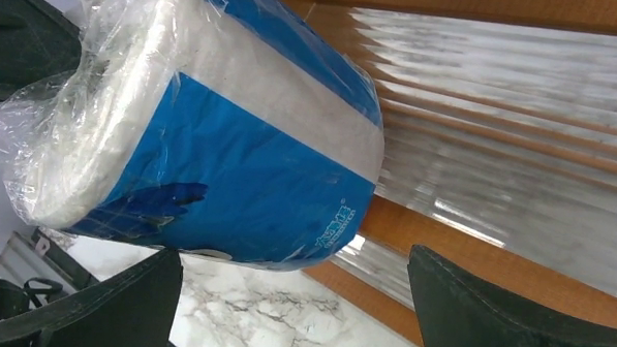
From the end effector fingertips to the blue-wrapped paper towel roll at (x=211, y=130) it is 6 cm.
